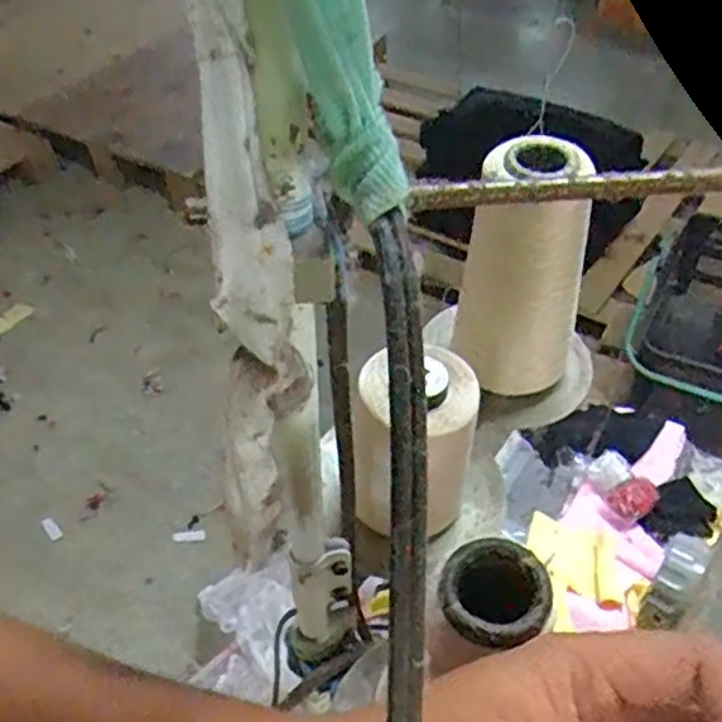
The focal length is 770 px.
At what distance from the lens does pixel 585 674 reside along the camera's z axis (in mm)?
223

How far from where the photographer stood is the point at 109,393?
189.4 centimetres

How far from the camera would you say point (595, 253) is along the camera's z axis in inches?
80.37

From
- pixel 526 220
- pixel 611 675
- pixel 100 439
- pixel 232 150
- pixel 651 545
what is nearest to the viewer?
pixel 232 150

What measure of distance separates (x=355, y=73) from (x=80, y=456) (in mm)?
1744

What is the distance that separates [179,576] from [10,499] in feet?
1.352

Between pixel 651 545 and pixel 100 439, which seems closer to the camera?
pixel 651 545

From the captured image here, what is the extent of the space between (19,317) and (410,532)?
2116 mm

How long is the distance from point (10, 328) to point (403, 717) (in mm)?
2079

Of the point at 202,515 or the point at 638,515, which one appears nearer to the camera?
the point at 638,515

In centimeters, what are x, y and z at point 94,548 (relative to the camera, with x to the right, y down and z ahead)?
(-55.6, 39.0, 159.8)

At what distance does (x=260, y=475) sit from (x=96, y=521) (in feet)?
4.984

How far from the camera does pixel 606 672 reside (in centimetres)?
22.1

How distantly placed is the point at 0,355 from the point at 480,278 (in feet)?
5.714

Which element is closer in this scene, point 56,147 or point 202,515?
point 202,515

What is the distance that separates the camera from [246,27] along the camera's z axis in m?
0.179

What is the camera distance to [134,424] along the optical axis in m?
1.829

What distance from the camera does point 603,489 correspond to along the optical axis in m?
0.777

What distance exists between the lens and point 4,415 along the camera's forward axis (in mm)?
1814

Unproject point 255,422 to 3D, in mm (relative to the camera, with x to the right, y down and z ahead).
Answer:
(-33, 19, 238)

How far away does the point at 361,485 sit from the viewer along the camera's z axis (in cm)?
41.4

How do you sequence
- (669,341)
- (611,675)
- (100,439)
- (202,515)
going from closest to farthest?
1. (611,675)
2. (669,341)
3. (202,515)
4. (100,439)

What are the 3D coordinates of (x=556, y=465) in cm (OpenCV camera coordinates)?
(20.8, 11.1, 81.9)
